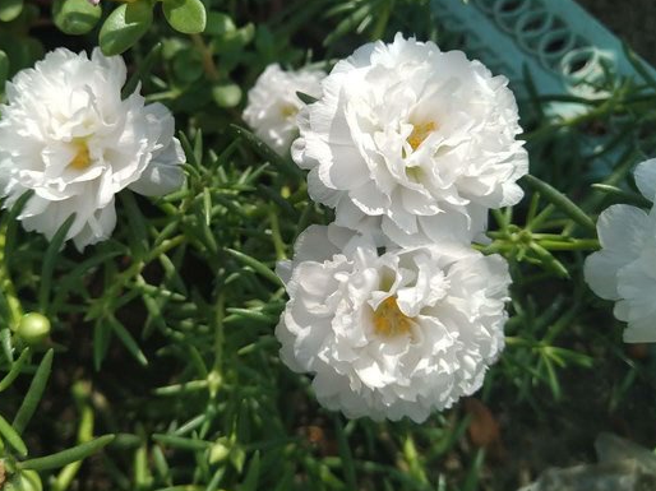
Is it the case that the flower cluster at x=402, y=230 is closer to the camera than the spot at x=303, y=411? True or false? true
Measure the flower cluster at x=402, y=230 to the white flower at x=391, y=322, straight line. I get 2.3 centimetres.
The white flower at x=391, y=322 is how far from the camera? It's roughly 27.3 centimetres from the lens.
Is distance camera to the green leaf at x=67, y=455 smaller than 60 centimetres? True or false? true
